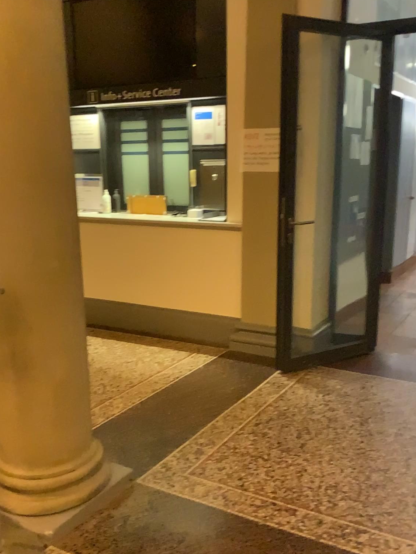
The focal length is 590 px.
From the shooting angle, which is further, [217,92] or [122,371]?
[217,92]

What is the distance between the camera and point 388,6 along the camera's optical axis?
4.21 m

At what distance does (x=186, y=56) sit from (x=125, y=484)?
3.44m

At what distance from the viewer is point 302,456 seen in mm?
2903

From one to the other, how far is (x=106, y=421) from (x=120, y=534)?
1085 mm

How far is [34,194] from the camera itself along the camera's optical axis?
219 cm

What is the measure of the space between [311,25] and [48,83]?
2254mm

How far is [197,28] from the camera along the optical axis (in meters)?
4.63

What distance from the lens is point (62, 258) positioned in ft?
7.49

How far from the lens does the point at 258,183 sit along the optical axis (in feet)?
14.1

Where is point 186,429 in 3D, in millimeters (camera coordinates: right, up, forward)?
(-119, -846, 3225)

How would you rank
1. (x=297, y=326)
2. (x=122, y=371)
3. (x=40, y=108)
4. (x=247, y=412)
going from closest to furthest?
(x=40, y=108) < (x=247, y=412) < (x=122, y=371) < (x=297, y=326)

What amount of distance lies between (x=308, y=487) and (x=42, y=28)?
2168 mm

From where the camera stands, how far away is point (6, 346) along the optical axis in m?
2.27

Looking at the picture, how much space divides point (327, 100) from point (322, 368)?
187cm

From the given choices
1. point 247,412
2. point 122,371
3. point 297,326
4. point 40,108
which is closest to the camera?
point 40,108

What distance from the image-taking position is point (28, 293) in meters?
2.24

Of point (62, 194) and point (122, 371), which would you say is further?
point (122, 371)

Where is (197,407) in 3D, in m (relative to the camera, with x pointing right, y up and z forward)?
(-0.06, -0.79, 3.51)

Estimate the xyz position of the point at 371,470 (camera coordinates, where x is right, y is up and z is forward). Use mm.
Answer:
(780, -922, 2759)

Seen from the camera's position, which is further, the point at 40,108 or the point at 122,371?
the point at 122,371

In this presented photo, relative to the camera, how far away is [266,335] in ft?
14.6

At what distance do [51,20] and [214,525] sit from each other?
203 centimetres
